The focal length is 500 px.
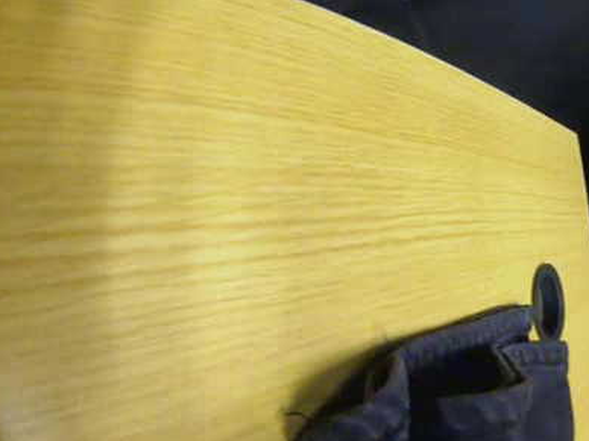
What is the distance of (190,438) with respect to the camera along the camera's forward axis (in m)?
0.110

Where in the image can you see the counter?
(100, 188)

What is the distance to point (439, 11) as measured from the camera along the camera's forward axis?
0.494m

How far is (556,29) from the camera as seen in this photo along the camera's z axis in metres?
0.407

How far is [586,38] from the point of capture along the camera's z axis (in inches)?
15.14

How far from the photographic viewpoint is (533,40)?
1.402ft
